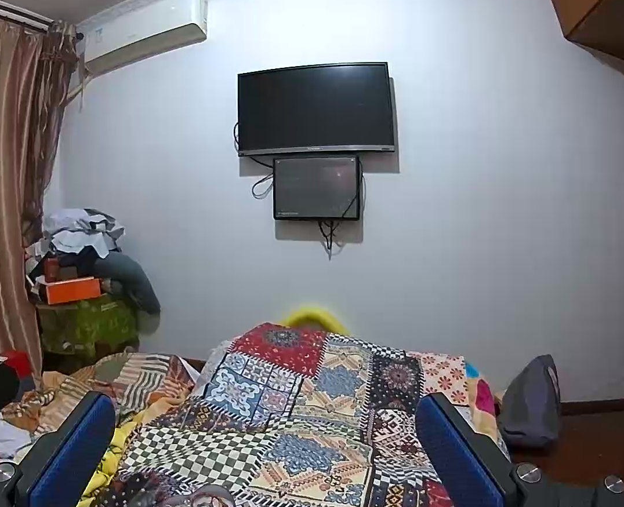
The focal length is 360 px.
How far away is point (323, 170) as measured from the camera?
155.8 centimetres

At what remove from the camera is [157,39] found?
5.317ft

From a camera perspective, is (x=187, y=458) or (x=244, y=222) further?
(x=244, y=222)

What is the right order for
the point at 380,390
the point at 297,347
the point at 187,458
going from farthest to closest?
1. the point at 297,347
2. the point at 380,390
3. the point at 187,458

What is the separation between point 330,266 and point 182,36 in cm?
148.9

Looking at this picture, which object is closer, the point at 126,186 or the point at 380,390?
the point at 380,390

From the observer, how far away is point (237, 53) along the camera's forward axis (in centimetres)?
164.7

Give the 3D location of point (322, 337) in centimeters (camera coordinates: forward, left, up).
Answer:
(102.2, -3.2, -24.2)

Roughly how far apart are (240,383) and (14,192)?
1772mm

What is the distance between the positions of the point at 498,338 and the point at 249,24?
201.7 centimetres

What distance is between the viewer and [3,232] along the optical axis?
4.543 ft

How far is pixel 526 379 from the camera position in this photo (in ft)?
4.601

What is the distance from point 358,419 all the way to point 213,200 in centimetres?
132.7

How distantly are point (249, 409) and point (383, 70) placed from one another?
1.475m

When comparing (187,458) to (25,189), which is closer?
(187,458)

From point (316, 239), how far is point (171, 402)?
103.9 cm

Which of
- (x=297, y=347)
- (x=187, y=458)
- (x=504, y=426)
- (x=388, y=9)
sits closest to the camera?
(x=187, y=458)

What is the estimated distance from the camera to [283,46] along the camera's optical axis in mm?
1602

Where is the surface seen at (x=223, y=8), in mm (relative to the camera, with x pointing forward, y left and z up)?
(1633, 431, 1404)

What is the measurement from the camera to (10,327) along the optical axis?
1359 millimetres

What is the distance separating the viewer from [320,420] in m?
0.723

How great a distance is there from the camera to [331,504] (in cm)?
38.6

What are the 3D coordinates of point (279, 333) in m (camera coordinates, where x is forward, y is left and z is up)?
(1.004, 0.091, -0.228)
